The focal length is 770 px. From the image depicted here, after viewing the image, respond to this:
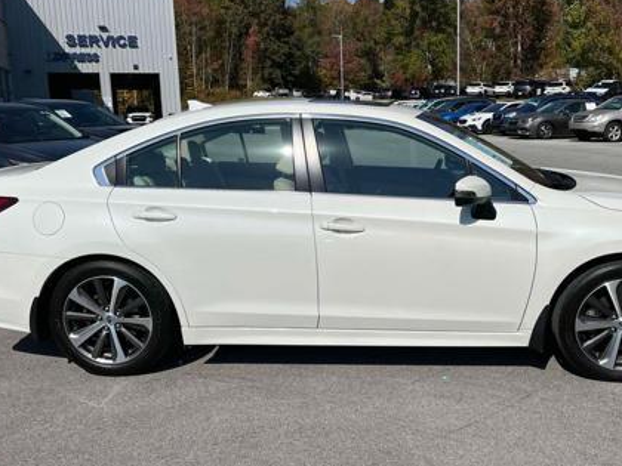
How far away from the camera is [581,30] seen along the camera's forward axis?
2494 inches

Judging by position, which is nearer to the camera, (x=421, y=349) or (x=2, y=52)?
(x=421, y=349)

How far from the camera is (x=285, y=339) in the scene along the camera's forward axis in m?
4.44

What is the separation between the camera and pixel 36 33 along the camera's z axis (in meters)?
41.3

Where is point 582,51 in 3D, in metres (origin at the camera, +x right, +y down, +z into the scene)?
(22.37, -14.98, 62.74)

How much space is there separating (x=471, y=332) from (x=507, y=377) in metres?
0.40

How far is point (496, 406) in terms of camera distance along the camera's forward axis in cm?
404

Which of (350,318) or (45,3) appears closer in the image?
(350,318)

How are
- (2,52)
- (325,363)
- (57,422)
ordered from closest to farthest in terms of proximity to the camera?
(57,422) → (325,363) → (2,52)

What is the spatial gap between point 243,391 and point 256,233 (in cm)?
90

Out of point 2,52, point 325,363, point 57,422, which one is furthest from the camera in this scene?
point 2,52

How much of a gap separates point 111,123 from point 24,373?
30.9 ft

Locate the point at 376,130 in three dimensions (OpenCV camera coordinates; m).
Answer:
(0.38, -0.58, 4.44)

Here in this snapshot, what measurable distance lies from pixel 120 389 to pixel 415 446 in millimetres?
1802

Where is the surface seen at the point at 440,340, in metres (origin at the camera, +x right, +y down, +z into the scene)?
(0.74, 0.62, 4.34)

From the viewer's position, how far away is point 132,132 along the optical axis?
4.66 meters

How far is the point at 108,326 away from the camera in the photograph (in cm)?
458

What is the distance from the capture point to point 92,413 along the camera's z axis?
4.15m

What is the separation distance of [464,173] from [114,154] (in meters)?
2.03

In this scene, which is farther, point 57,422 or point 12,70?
point 12,70

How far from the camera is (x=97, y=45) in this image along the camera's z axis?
4274 cm

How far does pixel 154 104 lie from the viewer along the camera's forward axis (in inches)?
1780

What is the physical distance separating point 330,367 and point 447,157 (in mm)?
1461
